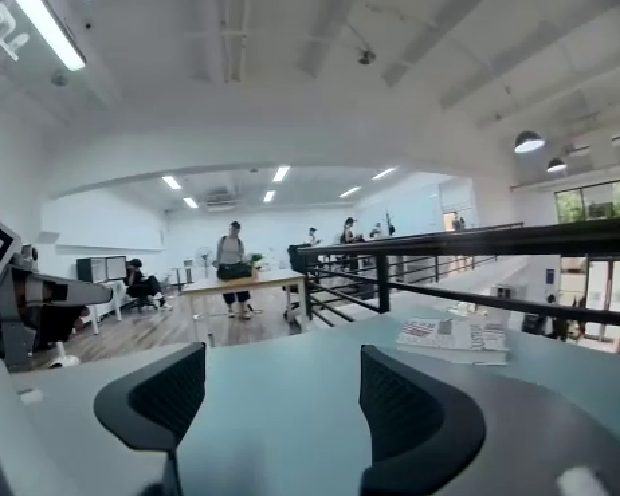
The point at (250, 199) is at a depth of 551 cm.
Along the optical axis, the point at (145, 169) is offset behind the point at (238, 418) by 153 cm.
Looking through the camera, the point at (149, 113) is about 176 cm away.
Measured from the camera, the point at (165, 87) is 179 cm away.
